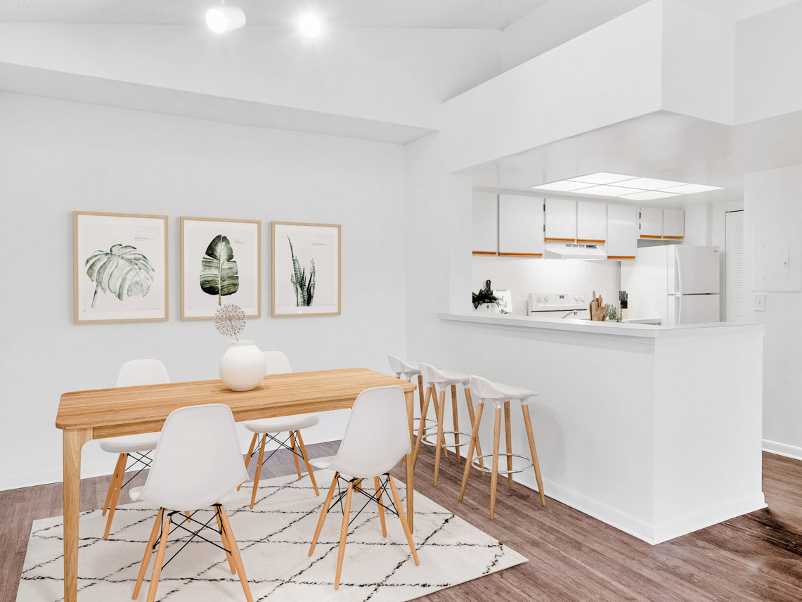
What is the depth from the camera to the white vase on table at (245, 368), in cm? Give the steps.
Opposite edges: (243, 340), (243, 391)
Physical span across the line of sight ≈ 25.8 cm
Span in the image = 391 - 340 = 51 px
Focal length ≈ 640 px
Distance = focal length · physical span / span in the image = 640 · 25.8 / 51 = 323.8 cm
